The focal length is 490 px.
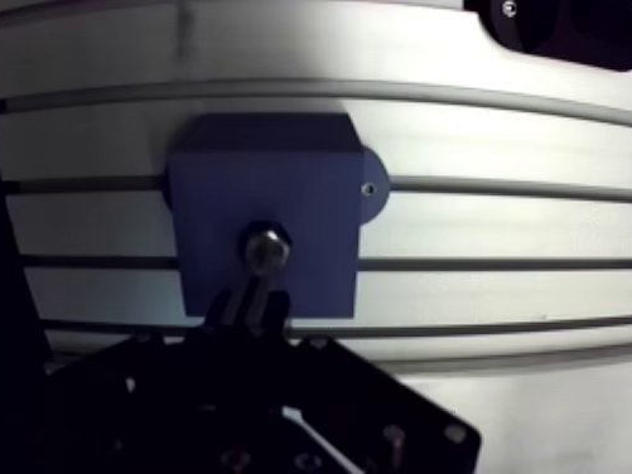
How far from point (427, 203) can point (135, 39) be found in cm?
17.9

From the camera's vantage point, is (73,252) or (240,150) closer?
(240,150)

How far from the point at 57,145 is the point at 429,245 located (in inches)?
8.69

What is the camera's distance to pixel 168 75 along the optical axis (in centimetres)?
22.6

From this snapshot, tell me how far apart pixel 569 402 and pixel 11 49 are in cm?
45.0

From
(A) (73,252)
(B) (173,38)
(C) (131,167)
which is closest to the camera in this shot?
(B) (173,38)

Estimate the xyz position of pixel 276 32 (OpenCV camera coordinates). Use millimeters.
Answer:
(-20, -100, 220)

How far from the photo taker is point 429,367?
1.026ft

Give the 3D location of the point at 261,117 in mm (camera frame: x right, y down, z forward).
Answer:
(-26, -57, 225)

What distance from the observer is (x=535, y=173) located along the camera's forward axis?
254 millimetres

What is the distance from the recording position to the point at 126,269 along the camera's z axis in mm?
278

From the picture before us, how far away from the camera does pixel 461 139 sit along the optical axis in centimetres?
24.6

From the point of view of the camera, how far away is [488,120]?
24.1cm

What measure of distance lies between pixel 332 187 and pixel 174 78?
0.108 metres

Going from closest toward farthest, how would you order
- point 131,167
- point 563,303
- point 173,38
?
point 173,38, point 131,167, point 563,303

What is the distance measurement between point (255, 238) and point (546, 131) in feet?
0.568

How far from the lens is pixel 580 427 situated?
0.343 metres

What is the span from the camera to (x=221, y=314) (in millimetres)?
154

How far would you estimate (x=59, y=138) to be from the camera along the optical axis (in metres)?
0.238

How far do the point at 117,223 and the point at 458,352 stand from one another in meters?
0.233

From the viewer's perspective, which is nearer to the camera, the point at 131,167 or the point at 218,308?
the point at 218,308

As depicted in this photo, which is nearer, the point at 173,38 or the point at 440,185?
the point at 173,38

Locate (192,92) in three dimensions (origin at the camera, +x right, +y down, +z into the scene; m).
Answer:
(-0.064, -0.075, 0.238)
